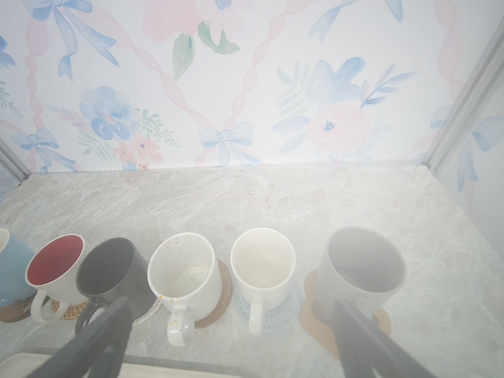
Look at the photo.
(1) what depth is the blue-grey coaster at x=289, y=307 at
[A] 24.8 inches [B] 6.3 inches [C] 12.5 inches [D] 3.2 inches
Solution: C
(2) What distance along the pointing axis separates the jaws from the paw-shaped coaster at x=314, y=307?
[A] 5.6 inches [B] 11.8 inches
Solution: A
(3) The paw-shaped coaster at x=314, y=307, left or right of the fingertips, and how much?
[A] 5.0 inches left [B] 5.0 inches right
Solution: B
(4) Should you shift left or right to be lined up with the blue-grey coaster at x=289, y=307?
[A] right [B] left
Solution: A
